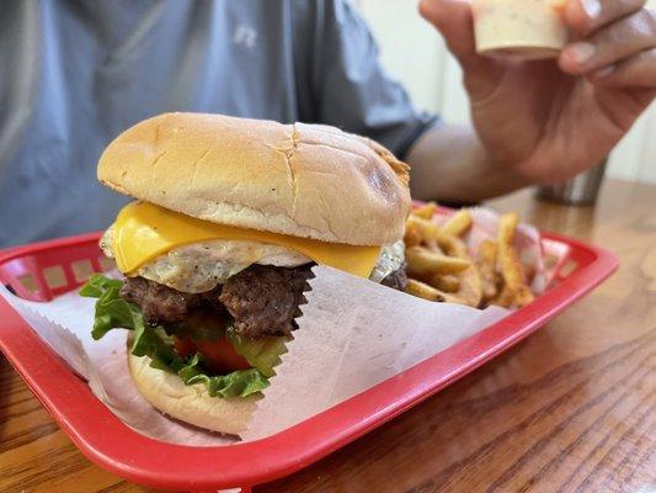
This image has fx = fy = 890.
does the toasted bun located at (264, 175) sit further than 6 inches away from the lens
yes
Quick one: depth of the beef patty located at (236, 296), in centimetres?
32.1 centimetres
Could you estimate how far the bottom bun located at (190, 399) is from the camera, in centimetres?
32.2 centimetres
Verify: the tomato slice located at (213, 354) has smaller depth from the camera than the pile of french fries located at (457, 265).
yes
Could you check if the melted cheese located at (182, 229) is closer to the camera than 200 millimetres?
no
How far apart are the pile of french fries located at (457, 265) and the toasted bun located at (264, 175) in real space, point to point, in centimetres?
12.9 centimetres
